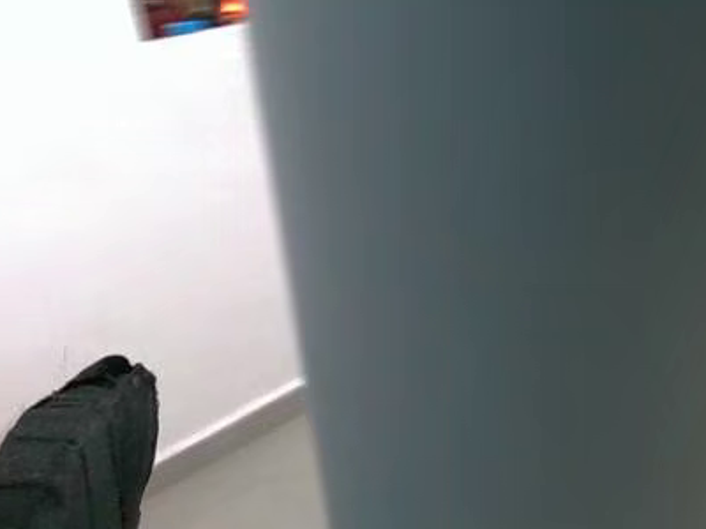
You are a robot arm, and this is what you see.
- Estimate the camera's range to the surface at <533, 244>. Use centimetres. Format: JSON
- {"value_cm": 5.5}
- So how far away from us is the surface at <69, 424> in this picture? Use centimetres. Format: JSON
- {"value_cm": 8.0}
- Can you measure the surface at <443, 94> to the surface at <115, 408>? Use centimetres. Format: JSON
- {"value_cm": 5.6}
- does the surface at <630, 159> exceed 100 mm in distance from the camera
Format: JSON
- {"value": false}
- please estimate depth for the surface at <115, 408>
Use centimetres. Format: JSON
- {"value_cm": 8.6}
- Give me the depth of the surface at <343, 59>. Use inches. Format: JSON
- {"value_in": 2.4}
